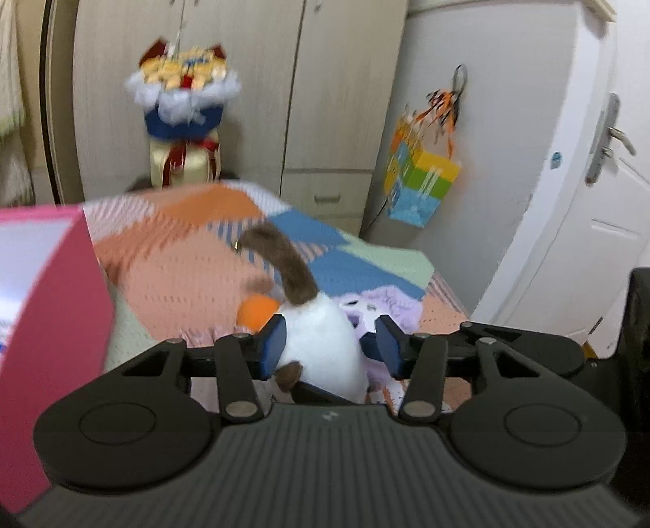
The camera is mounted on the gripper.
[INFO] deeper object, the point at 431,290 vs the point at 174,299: the point at 431,290
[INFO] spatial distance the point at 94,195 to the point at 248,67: 64cm
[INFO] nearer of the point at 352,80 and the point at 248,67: the point at 248,67
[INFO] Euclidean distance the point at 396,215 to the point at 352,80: 49cm
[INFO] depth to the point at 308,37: 74cm
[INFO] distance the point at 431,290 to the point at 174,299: 28cm
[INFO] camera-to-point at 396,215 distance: 73cm
